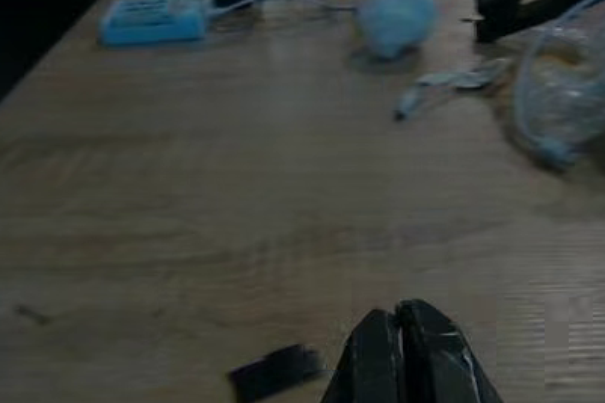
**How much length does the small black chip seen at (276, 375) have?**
around 3.6 cm

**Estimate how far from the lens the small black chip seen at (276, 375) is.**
around 23.7 cm

